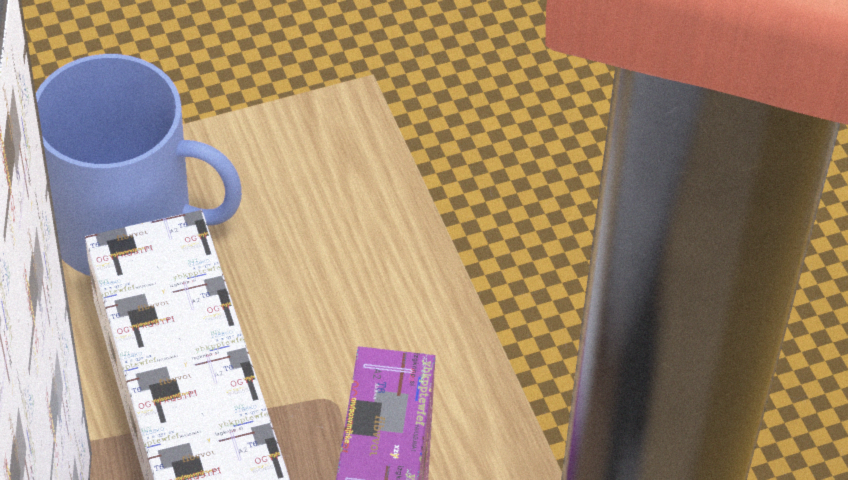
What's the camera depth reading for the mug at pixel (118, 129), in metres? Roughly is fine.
1.4
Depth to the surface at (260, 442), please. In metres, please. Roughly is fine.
1.3
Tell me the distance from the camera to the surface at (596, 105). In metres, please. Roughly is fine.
2.7
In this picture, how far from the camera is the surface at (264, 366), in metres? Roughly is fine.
1.4
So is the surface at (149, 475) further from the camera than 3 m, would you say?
nope
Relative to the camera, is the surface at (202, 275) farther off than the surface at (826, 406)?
nope
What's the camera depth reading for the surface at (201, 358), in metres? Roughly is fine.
1.3
